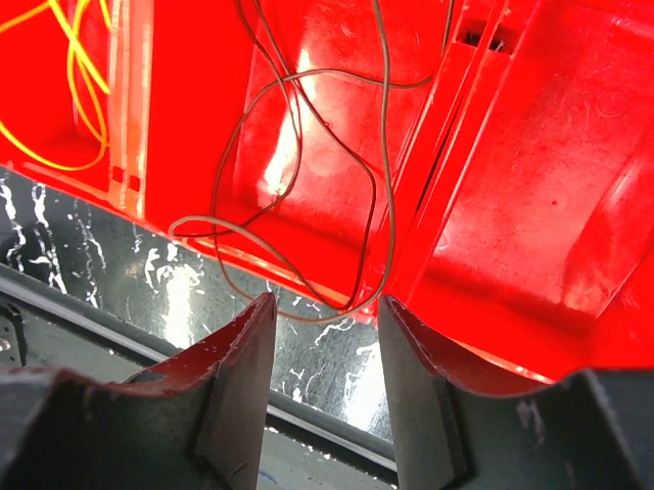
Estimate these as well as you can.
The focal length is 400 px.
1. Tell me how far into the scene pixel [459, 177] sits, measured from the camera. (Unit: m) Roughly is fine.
Approximately 0.13 m
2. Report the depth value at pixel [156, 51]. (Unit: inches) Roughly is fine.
Approximately 6 in
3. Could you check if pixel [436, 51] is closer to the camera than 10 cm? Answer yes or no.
No
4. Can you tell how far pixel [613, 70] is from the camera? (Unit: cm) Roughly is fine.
Approximately 17 cm
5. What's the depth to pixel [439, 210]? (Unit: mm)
Approximately 138 mm
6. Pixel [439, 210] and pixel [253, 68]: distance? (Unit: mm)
Approximately 137 mm
